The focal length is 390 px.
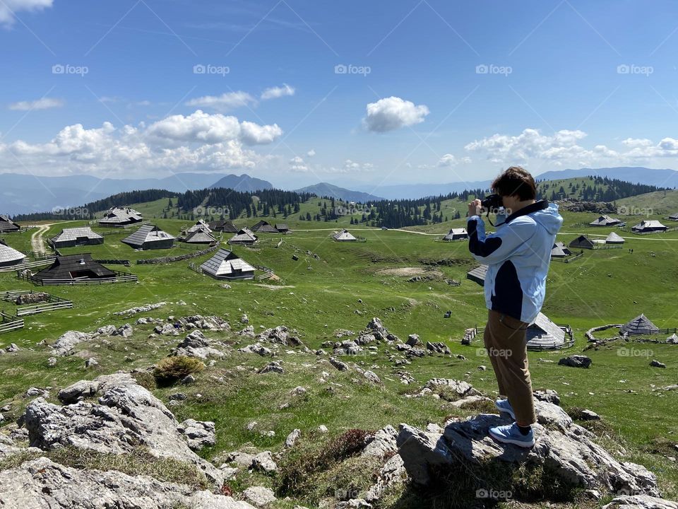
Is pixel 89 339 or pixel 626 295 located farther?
pixel 626 295

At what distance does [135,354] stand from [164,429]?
1544 cm

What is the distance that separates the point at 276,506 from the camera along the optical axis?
8.28 m

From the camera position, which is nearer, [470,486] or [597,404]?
[470,486]

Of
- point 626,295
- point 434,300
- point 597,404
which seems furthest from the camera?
point 626,295

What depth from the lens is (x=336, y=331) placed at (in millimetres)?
39531

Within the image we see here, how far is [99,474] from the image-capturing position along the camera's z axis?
6.83 m

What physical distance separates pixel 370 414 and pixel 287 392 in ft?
13.5

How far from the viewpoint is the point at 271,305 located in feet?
148

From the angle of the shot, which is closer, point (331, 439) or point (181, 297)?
point (331, 439)

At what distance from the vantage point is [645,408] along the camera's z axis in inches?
774

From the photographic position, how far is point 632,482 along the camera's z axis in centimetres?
830

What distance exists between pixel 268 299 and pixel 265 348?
67.9 feet

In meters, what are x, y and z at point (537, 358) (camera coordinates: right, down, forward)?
(19.92, 10.36, 38.75)

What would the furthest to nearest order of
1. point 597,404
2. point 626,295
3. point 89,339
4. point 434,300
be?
point 626,295
point 434,300
point 89,339
point 597,404

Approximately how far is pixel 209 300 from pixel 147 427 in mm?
32908

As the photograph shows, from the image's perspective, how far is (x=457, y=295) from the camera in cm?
6794

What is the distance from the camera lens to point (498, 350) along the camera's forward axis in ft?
24.3

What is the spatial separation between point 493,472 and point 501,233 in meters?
4.54

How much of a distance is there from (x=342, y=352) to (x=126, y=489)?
25955mm

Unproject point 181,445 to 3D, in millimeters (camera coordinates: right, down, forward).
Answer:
(-4272, 5193, 10516)

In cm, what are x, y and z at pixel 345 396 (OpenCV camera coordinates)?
(24, 565, 1535)

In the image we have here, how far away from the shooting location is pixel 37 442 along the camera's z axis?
8.62 m
